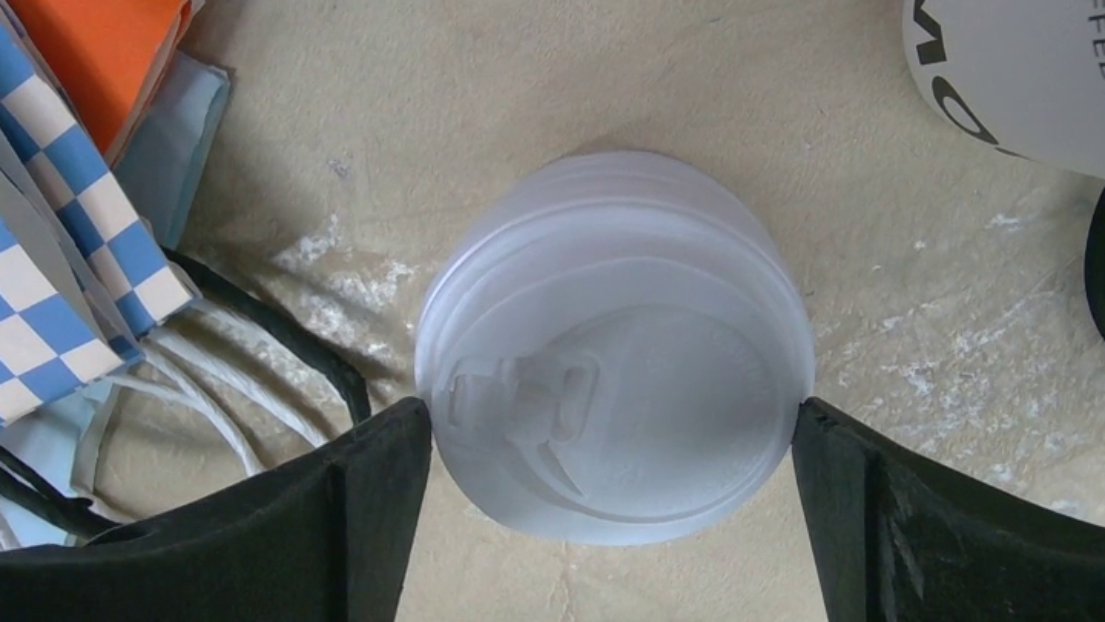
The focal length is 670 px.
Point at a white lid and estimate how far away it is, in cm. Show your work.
Location: (616, 318)
Edge pixels: (432, 424), (791, 280)
Span in the image = √((791 − 432)² + (424 − 280)²) = 387 px
True span ≈ 8.0 cm
Distance from the camera = focal length × true span ÷ span in the image = 670 × 8.0 ÷ 387 = 13.9 cm
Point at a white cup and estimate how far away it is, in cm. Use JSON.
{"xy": [1093, 72], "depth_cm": 8.4}
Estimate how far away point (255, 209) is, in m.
0.178
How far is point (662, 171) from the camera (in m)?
0.155
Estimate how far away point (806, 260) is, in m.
0.176
